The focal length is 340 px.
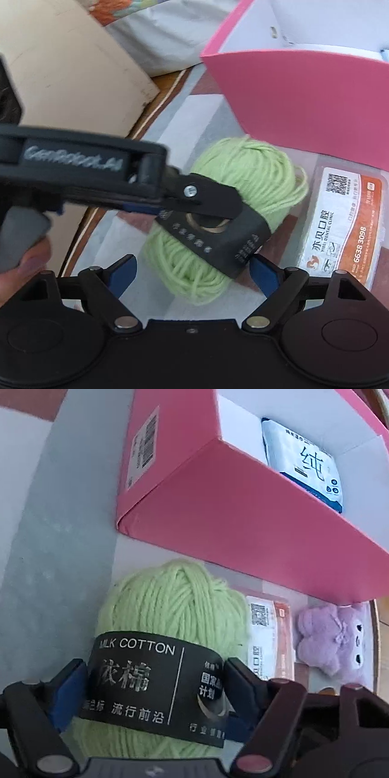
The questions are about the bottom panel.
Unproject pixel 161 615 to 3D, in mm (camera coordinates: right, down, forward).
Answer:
(-13, 13, 136)

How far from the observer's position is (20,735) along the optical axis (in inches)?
2.52

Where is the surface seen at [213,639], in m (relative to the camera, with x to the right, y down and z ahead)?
(0.008, 0.023, 0.140)

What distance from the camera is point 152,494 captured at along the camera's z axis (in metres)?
0.167

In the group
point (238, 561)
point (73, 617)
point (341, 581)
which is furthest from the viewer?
point (341, 581)

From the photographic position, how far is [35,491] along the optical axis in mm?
183

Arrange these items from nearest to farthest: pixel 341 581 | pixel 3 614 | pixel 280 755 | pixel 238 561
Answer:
pixel 280 755 → pixel 3 614 → pixel 238 561 → pixel 341 581

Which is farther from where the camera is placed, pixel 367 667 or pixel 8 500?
pixel 367 667

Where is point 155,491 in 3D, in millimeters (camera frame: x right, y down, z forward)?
(-19, -46, 165)

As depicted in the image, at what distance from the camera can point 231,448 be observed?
0.131 meters

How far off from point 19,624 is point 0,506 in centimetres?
6.9

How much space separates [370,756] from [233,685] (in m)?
0.068

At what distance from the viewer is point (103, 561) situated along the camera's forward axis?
0.199 m

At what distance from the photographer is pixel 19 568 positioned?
6.57 inches

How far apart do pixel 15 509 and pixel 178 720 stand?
0.145 metres

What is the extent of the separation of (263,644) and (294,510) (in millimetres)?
91

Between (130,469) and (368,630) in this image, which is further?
(368,630)

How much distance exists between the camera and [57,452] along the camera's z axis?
7.78 inches

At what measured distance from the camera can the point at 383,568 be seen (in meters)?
0.238

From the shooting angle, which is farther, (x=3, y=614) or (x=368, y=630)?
(x=368, y=630)

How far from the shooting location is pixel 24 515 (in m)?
0.175

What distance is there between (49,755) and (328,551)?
207mm

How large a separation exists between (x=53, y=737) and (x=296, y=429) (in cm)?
39.4
